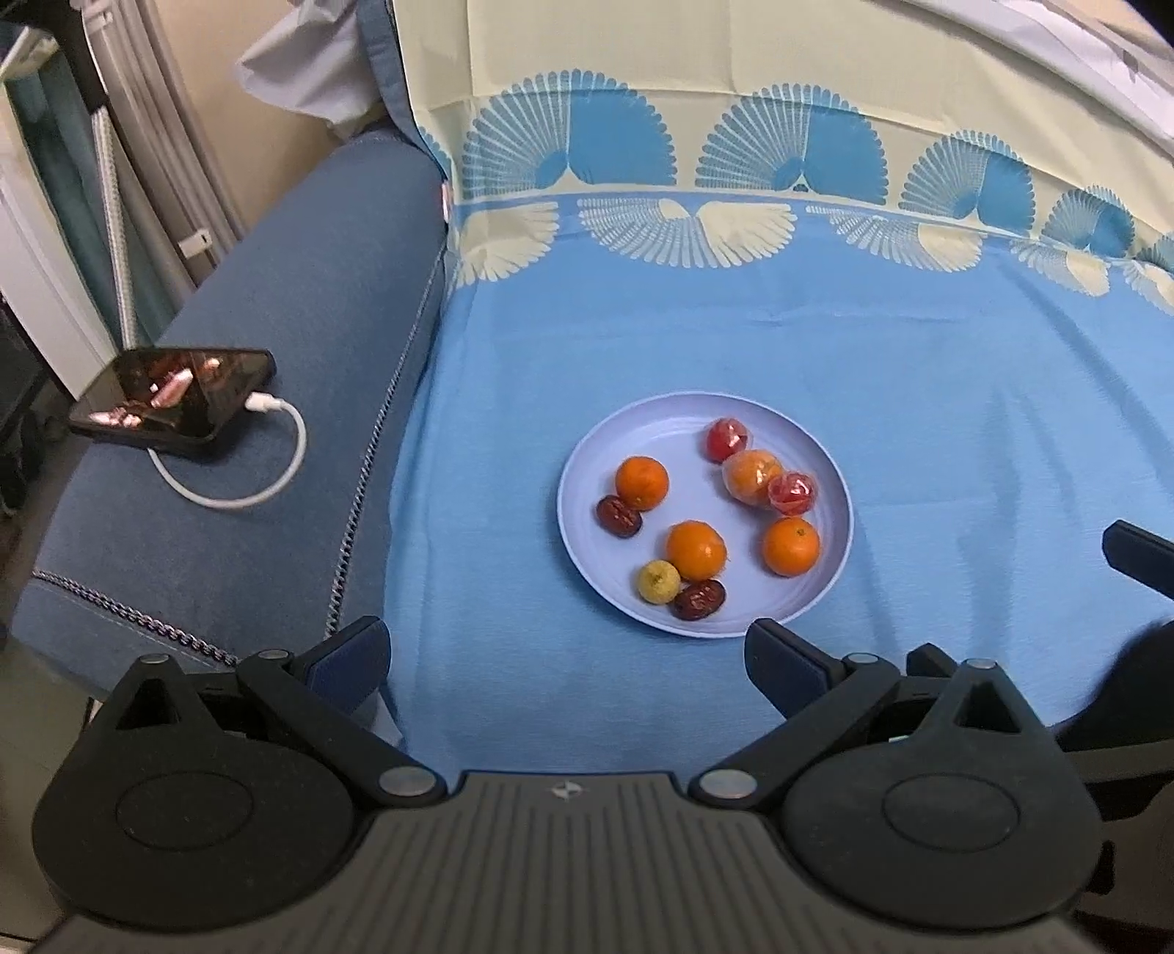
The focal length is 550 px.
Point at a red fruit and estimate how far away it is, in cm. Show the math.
Location: (727, 435)
Opposite edges: (705, 449), (745, 427)
Apparent span = √((745 - 705)² + (449 - 427)²) = 46 px
Real span ≈ 3.4 cm
Depth = focal length · real span / apparent span = 550 · 3.4 / 46 = 40.7 cm
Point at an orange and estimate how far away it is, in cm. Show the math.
Location: (695, 548)
Opposite edges: (674, 525), (716, 575)
Apparent span = √((716 - 674)² + (575 - 525)²) = 65 px
Real span ≈ 4.0 cm
Depth = focal length · real span / apparent span = 550 · 4.0 / 65 = 33.8 cm
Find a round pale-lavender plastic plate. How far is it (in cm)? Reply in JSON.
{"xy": [666, 428], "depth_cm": 40.7}
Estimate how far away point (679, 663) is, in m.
0.307
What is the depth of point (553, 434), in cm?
42.9
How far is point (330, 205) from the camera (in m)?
0.443
